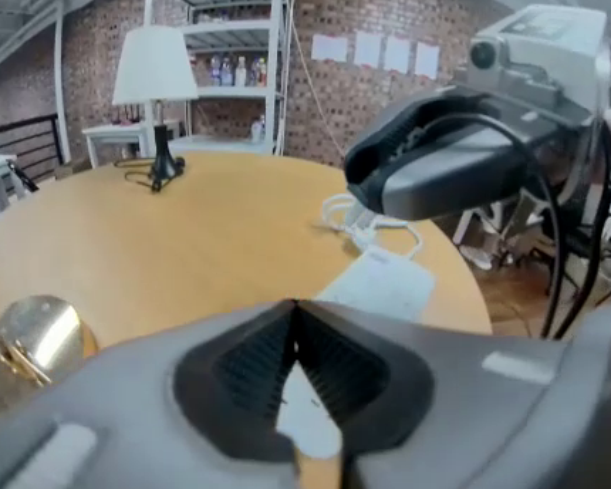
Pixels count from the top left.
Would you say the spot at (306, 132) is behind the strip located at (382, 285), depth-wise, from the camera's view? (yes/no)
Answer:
yes
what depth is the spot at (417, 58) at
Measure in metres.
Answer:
1.269 metres
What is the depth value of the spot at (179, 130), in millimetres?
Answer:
1623 millimetres
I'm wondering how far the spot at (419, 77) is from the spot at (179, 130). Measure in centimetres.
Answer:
226.3 centimetres
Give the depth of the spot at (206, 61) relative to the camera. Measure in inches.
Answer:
49.9 inches
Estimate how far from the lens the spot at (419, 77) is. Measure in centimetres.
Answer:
136.2 centimetres
